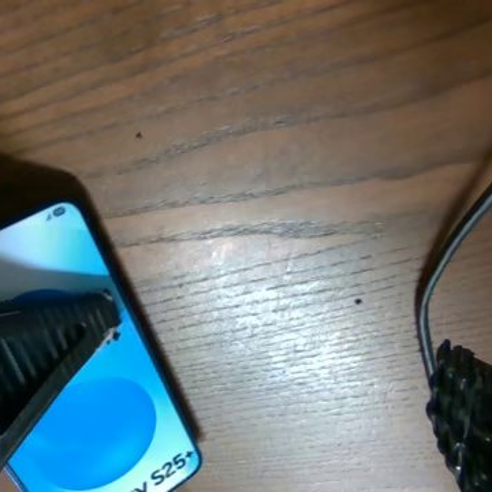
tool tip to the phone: 12 cm
